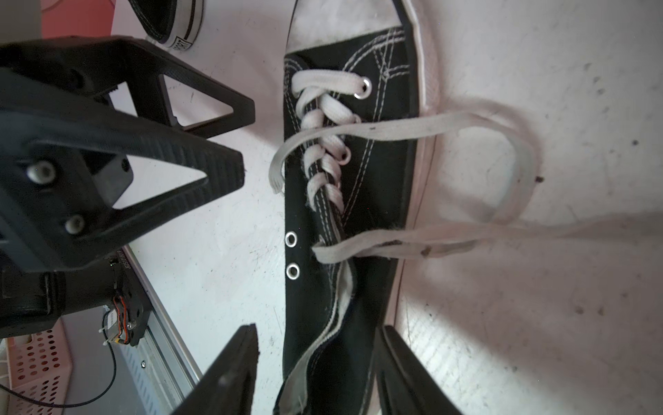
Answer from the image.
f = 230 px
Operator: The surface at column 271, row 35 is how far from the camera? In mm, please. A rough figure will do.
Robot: 194 mm.
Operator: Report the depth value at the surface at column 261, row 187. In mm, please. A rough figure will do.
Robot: 198 mm.
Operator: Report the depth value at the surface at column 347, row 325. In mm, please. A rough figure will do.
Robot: 135 mm.
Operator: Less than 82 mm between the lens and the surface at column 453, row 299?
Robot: No.
